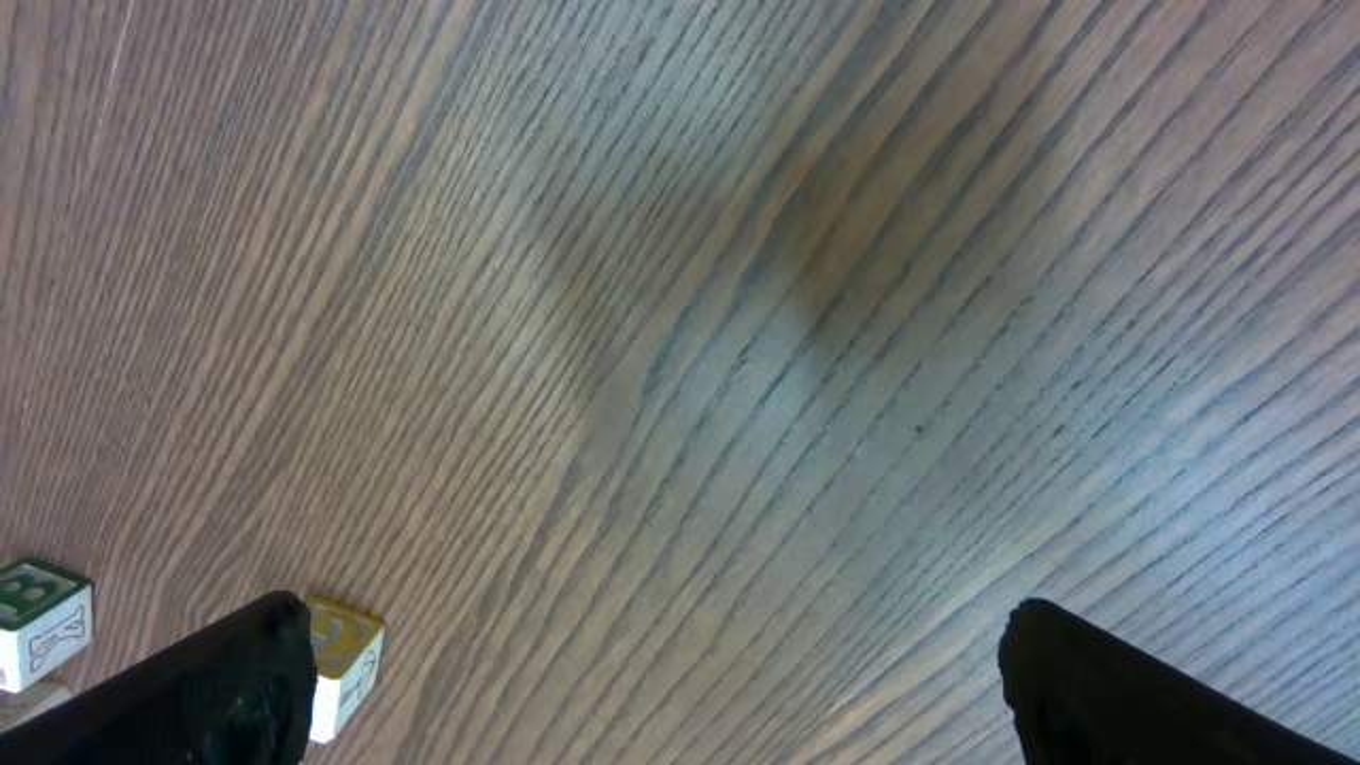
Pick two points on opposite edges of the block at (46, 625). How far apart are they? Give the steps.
Actual size ≈ 4.0 cm
Edge pixels: (46, 566), (46, 672)
Size in pixels = 672 − 566 = 106 px
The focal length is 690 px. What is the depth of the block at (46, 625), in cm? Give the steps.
Distance = focal length × actual size ÷ size in pixels = 690 × 4.0 ÷ 106 = 26.0 cm
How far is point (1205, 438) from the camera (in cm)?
18.2
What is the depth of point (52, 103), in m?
0.20
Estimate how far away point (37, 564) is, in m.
0.27
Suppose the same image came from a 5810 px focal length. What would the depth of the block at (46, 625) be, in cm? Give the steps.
Distance = focal length × actual size ÷ size in pixels = 5810 × 4.0 ÷ 106 = 219.2 cm
